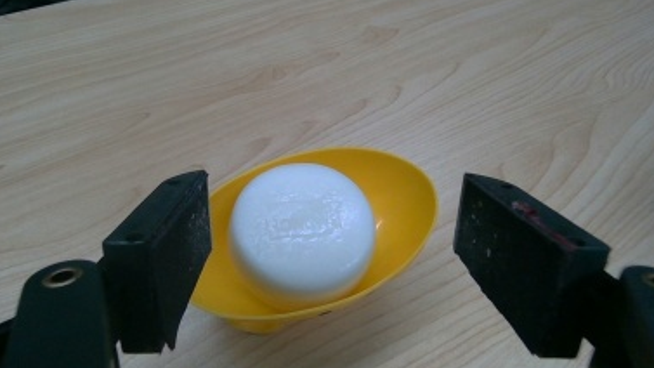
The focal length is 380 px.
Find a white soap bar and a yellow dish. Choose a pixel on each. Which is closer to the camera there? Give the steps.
White soap bar: pixel (302, 224), depth ≈ 16.0 cm
Yellow dish: pixel (398, 188), depth ≈ 19.4 cm
Compare the depths: 16.0 < 19.4
Closer: white soap bar
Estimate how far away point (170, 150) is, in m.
0.259
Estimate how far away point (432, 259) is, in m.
0.221
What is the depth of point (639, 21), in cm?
36.8
